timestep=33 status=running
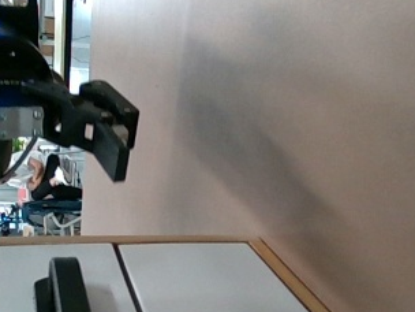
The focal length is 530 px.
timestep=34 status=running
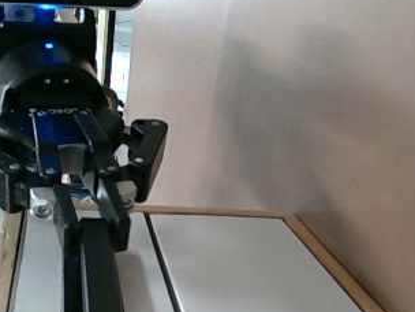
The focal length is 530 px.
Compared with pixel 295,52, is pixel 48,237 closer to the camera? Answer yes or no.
Yes.
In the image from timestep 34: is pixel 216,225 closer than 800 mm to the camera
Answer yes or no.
Yes.
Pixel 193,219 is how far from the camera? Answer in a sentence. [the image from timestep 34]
The camera sees pixel 193,219 at a depth of 347 mm.
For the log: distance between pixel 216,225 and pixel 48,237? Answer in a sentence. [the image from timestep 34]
The vector from pixel 216,225 to pixel 48,237 has a length of 112 mm.
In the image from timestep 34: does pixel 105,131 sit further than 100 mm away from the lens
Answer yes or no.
Yes.
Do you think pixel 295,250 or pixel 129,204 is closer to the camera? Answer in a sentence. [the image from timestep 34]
From the camera's viewpoint, the closer of pixel 295,250 and pixel 129,204 is pixel 129,204.
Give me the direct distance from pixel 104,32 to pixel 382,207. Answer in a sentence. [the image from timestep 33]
The vector from pixel 104,32 to pixel 382,207 has a length of 893 mm.
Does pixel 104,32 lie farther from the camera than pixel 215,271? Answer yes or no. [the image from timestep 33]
Yes.
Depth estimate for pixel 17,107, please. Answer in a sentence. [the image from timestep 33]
From the lens, pixel 17,107 is about 335 mm away.
